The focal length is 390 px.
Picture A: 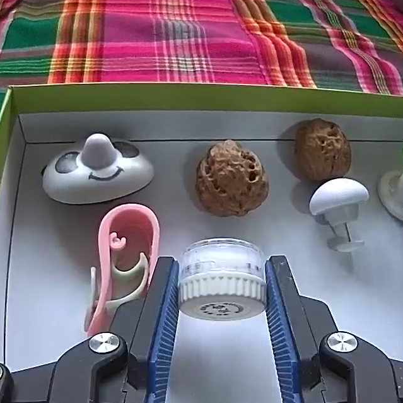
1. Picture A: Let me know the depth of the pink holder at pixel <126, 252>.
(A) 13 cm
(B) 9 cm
A
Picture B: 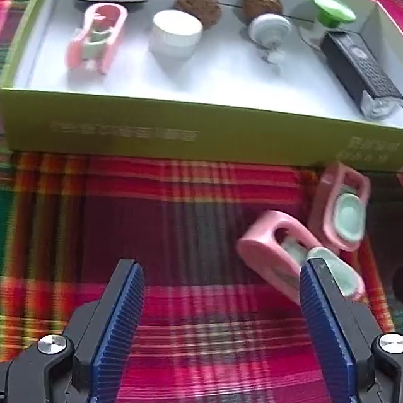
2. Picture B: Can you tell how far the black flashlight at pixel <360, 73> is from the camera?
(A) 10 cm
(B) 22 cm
B
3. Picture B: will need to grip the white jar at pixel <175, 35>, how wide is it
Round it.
3 cm.
